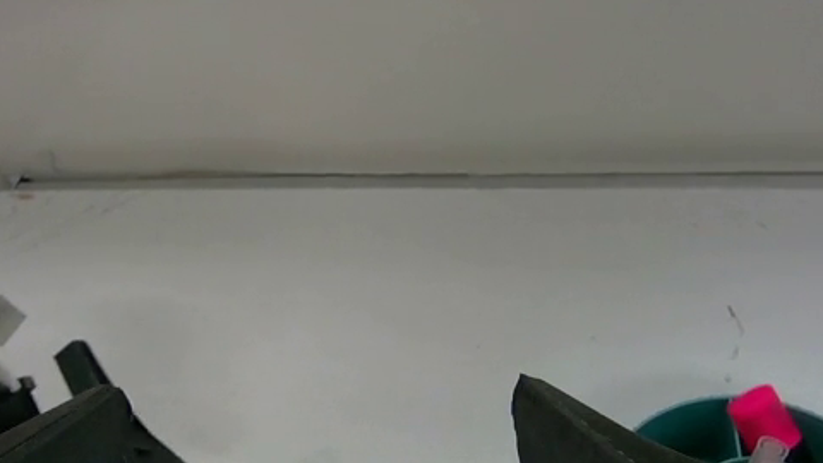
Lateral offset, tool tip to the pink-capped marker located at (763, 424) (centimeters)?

My estimate is 22.3 cm to the right.

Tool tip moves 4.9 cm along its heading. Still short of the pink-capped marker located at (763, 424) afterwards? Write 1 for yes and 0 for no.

1

